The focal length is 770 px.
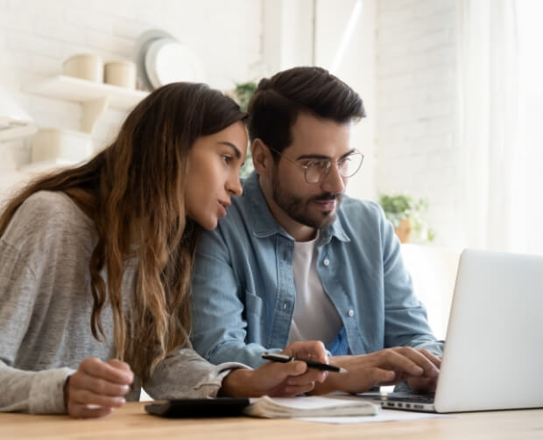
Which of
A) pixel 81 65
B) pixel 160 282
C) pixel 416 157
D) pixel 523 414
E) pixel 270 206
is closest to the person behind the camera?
pixel 523 414

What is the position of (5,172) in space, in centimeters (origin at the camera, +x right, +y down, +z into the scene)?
(-122, -22, 351)

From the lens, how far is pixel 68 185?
1485 millimetres

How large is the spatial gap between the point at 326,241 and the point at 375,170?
280cm

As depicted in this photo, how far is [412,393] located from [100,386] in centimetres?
70

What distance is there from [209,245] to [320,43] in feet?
9.74

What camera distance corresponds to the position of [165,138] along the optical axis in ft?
5.09

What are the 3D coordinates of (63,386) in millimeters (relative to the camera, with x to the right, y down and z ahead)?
(-283, 226, 1041)

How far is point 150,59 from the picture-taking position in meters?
3.89

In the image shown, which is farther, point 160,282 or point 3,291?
point 160,282

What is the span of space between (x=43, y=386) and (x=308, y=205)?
94cm

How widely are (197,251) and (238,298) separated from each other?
14 centimetres

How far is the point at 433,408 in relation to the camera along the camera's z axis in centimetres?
119

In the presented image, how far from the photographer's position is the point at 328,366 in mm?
1155

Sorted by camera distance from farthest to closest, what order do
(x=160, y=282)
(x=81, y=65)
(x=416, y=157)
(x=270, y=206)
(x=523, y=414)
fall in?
(x=416, y=157) > (x=81, y=65) > (x=270, y=206) > (x=160, y=282) > (x=523, y=414)

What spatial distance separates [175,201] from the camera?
1.54 meters

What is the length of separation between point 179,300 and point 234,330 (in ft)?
0.42

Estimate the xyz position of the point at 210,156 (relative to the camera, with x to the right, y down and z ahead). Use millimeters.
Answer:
(-128, -134, 1609)

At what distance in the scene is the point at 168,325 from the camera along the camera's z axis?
156 cm

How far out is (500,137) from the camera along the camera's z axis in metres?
3.85

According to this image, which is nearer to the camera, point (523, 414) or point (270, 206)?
point (523, 414)

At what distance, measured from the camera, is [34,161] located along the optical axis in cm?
354

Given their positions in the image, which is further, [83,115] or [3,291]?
[83,115]
